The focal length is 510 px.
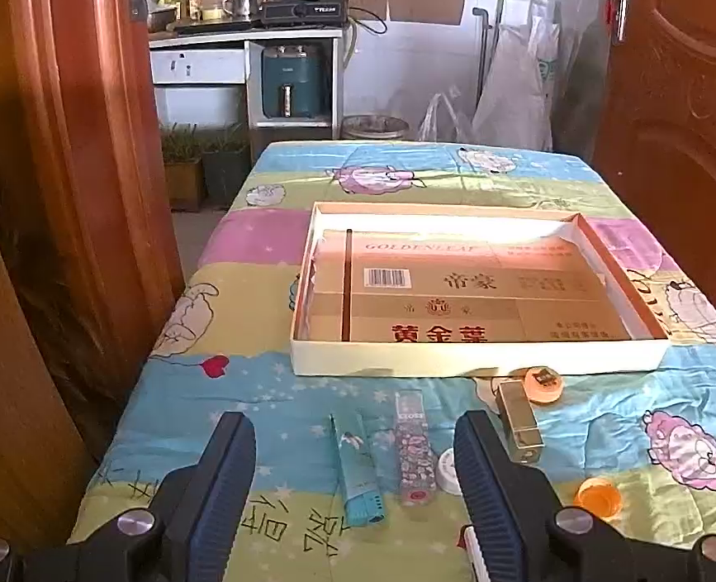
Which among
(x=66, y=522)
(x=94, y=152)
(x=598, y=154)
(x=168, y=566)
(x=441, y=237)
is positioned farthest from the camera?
(x=598, y=154)

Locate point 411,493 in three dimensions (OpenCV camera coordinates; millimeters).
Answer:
(31, 116, 273)

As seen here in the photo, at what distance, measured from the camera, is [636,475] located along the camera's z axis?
11.22 inches

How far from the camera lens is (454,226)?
0.546m

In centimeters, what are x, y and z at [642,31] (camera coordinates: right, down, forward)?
(64.1, -58.5, 90.2)

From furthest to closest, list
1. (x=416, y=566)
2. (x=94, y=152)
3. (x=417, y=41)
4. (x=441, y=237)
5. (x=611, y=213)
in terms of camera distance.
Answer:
(x=417, y=41), (x=611, y=213), (x=441, y=237), (x=94, y=152), (x=416, y=566)

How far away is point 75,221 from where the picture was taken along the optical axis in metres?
0.297

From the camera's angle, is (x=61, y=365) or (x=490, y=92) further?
(x=490, y=92)

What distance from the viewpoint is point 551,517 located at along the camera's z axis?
3.03 inches

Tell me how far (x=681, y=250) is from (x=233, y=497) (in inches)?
39.61

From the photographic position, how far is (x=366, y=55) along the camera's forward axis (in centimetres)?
206.9

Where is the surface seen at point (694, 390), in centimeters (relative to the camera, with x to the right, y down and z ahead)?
(28.0, 8.3, 35.1)

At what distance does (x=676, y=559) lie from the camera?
6.6 centimetres

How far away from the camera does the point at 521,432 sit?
30.5 centimetres

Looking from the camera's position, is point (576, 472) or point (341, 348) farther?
point (341, 348)

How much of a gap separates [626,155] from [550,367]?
92.0 cm

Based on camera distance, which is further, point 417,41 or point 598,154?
point 417,41

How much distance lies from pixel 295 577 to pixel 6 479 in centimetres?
17.0

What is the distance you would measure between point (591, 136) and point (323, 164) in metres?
1.293

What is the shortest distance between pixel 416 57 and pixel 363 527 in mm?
2180

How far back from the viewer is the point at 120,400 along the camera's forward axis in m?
0.347

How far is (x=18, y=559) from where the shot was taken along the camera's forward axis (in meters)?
0.063

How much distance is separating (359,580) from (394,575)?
1.9 cm
